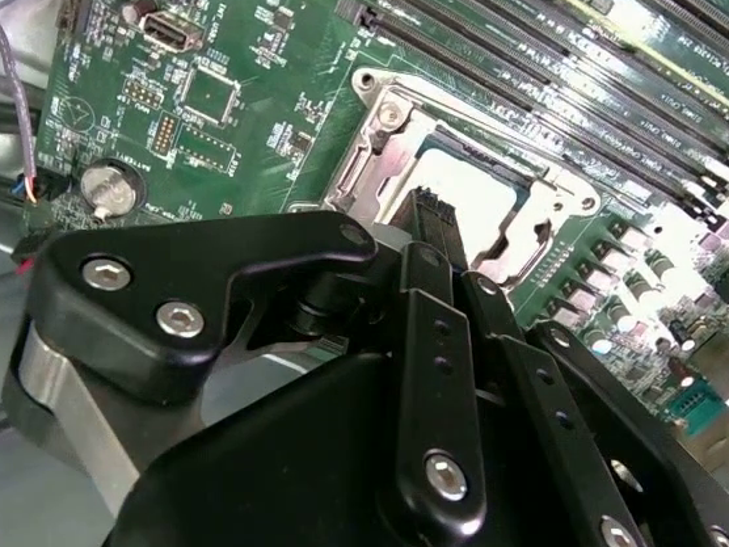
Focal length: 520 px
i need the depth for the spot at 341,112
17.9 centimetres
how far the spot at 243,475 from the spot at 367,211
13.8 centimetres
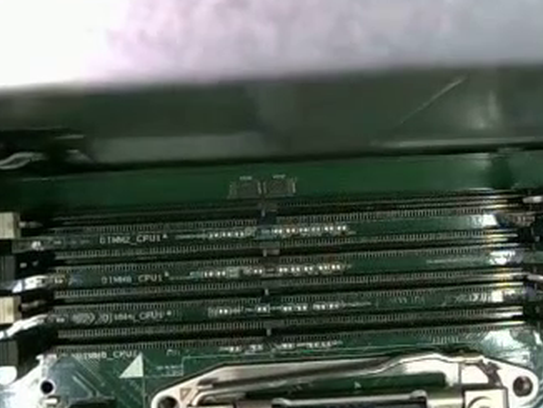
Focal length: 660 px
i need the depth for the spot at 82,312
17.4 centimetres
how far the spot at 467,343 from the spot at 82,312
10.2 centimetres
